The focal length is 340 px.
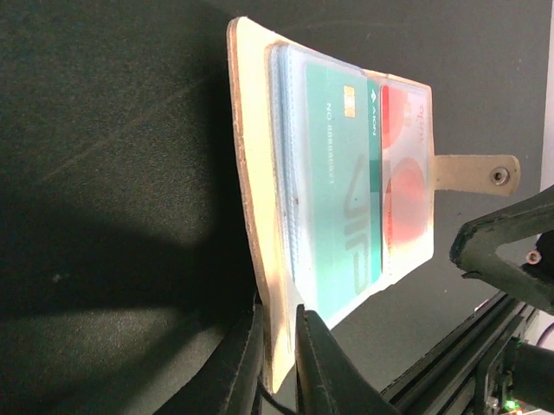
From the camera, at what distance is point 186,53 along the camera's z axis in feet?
0.300

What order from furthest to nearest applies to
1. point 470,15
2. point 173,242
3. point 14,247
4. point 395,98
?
point 470,15, point 395,98, point 173,242, point 14,247

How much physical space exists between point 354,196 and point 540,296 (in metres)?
0.086

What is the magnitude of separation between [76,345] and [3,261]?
0.025 meters

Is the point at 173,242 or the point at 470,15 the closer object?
the point at 173,242

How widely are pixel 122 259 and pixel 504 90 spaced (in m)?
0.391

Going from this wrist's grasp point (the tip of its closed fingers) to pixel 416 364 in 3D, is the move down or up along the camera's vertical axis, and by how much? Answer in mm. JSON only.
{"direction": "down", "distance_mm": 73}

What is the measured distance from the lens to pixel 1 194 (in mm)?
66

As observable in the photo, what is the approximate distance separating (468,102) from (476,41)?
0.051m

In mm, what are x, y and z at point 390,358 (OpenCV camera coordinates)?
(64, 84, 192)

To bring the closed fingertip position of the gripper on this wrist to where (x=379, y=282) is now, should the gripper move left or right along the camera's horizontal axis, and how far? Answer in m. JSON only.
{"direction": "right", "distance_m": 0.044}

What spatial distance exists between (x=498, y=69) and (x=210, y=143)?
0.335 m

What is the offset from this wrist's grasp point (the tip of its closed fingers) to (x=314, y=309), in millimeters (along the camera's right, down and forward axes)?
(11, -1, 15)

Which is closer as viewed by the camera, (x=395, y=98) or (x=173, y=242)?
(x=173, y=242)

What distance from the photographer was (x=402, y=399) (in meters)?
0.227

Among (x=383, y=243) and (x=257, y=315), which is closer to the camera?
(x=257, y=315)

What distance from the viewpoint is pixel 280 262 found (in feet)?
0.319

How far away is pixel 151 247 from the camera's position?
0.288ft

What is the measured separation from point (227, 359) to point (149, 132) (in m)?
0.057

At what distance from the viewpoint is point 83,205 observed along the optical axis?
0.249 feet

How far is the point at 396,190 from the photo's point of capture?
0.511 ft

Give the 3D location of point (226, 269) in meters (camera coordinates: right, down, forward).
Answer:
(-0.016, 0.018, 0.105)

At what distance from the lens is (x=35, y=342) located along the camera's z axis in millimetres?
71

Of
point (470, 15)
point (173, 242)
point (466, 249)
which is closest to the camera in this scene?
point (173, 242)

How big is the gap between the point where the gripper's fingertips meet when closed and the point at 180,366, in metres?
0.031

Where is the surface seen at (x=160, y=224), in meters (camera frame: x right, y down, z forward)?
(-0.031, 0.004, 0.089)

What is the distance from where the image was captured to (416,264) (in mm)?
183
